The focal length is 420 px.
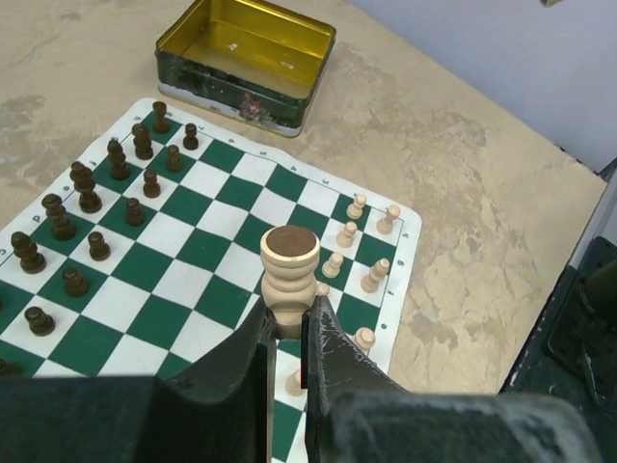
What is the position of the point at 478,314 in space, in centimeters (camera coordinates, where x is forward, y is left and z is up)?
(39.8, -16.7, -8.2)

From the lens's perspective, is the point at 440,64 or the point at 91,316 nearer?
the point at 91,316

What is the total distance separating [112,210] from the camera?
37.0 cm

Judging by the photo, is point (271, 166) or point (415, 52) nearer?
point (271, 166)

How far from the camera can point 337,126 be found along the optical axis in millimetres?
507

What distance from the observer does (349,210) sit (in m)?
0.425

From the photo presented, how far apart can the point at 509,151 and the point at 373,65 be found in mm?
230

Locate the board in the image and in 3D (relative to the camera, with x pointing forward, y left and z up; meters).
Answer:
(195, 249), at (0.367, 0.099, -0.016)

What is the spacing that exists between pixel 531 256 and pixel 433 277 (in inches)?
5.42

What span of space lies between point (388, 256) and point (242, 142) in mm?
199

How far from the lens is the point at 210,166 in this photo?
0.425m

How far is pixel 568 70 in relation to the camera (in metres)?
0.582

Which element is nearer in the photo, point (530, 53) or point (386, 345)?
point (386, 345)

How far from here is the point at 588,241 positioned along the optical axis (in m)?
0.493

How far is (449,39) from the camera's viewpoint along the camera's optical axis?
669mm

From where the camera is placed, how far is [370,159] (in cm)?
48.7

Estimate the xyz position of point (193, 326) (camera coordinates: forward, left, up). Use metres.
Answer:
(0.328, 0.091, -0.075)

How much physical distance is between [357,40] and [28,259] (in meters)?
0.531
